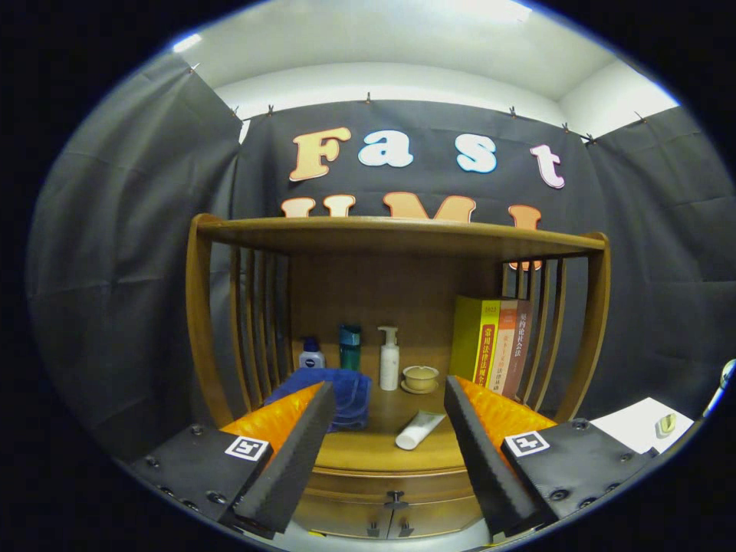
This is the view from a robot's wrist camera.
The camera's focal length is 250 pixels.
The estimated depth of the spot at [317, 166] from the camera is 105.6 cm.
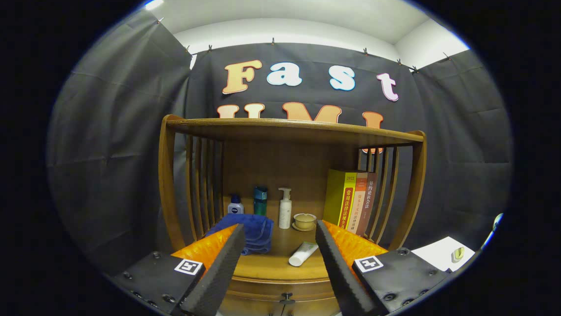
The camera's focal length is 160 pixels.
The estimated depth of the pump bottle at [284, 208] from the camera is 60.5 cm.
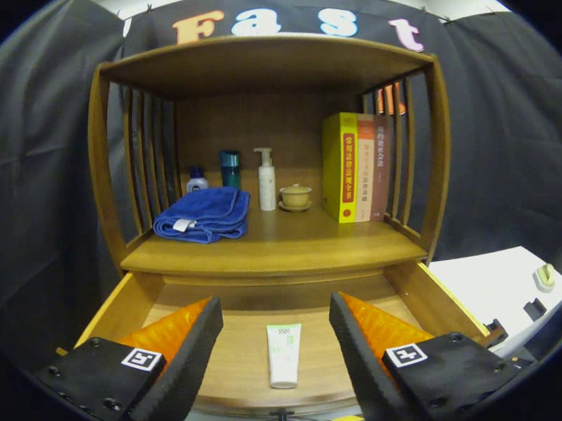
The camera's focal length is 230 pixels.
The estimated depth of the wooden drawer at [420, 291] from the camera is 34.6 cm.
